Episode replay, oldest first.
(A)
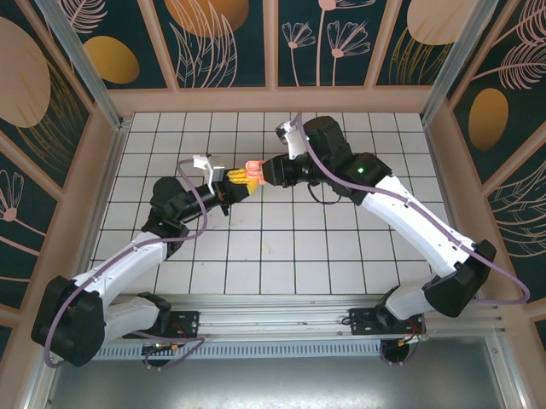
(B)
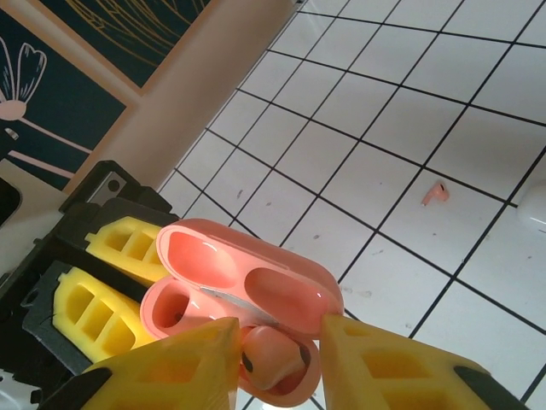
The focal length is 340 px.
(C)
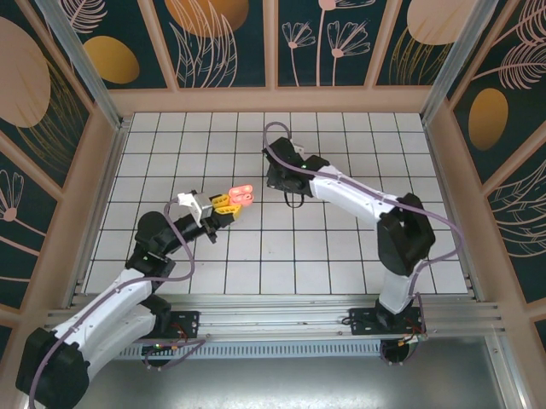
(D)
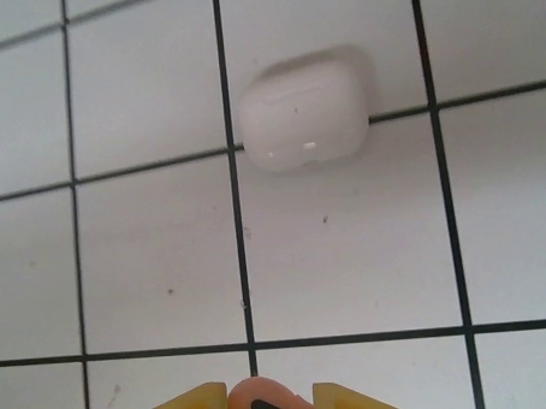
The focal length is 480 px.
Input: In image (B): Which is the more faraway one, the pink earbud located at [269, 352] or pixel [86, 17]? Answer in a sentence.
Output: Looking at the pink earbud located at [269, 352] and pixel [86, 17], the one further back is pixel [86, 17].
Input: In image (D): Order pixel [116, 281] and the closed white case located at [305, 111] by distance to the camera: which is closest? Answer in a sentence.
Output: The nearer to the camera, of pixel [116, 281] and the closed white case located at [305, 111], is the closed white case located at [305, 111].
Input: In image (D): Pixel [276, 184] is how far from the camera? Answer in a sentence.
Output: The depth at pixel [276, 184] is 0.238 m.
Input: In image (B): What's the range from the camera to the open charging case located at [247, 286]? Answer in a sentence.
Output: The open charging case located at [247, 286] appears at a camera distance of 0.097 m.
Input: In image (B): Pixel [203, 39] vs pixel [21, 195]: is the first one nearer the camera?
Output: nope
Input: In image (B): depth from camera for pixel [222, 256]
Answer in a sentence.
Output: The range from the camera to pixel [222, 256] is 0.099 m.
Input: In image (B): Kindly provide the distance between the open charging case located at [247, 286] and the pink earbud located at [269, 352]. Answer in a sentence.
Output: The segment joining the open charging case located at [247, 286] and the pink earbud located at [269, 352] has a length of 0.019 m.
